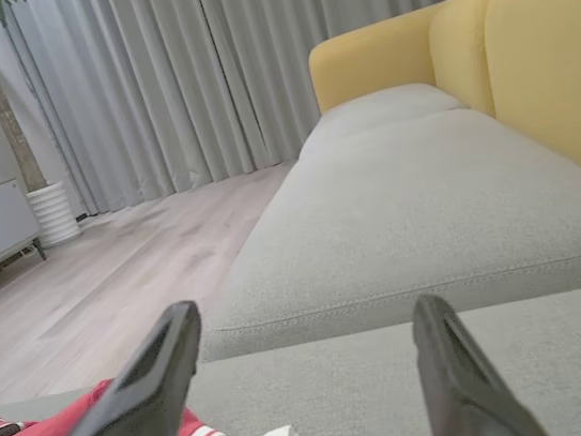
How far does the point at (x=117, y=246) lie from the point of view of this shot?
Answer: Maybe 2.83 metres.
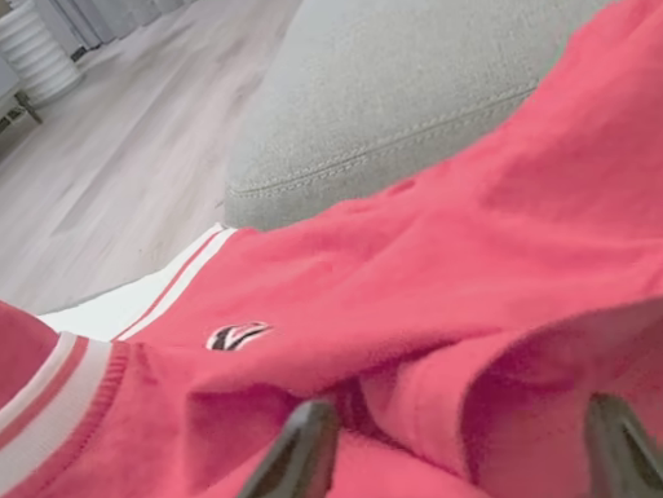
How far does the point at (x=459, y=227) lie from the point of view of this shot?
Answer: Maybe 0.16 metres.
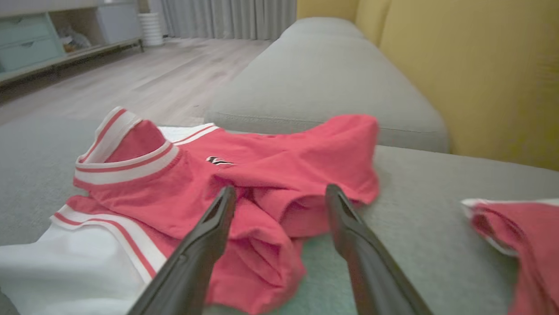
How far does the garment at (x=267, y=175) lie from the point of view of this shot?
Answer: Maybe 0.17 metres.
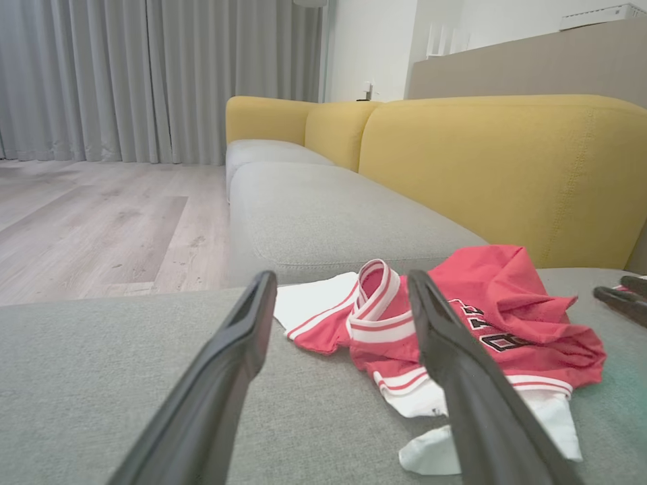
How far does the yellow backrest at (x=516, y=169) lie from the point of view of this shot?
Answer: Maybe 0.73 metres.
